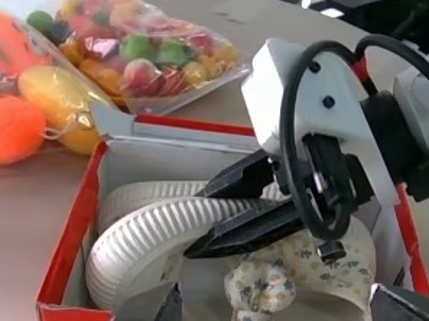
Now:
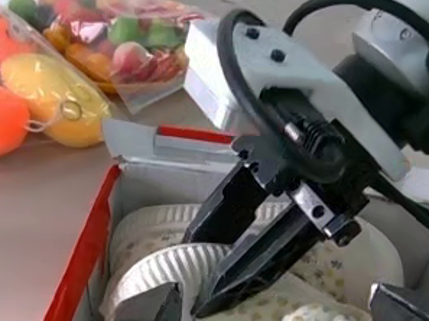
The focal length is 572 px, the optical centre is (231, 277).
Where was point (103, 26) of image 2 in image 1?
[115, 43]
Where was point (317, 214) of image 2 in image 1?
moved
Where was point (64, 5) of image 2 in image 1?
[79, 22]
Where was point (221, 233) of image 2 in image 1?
moved
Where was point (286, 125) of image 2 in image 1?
moved
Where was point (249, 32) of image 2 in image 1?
moved
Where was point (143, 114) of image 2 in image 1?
hidden
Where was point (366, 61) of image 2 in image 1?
moved
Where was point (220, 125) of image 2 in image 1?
moved
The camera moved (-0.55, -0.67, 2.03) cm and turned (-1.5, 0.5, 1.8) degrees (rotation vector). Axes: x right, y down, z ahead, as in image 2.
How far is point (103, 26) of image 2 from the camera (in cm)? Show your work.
Match in image 1: (115, 43)
Lens distortion: small
Without the rotation = (115, 43) rotated by (1.5, -0.5, -1.8) degrees = (101, 29)
Parallax in y = 29 − 26 = 3 px, too small to triangulate
Estimated depth ≈ 46.6 cm
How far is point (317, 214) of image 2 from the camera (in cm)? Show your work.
Match in image 1: it moved, so can't triangulate
Estimated depth ≈ 21.4 cm
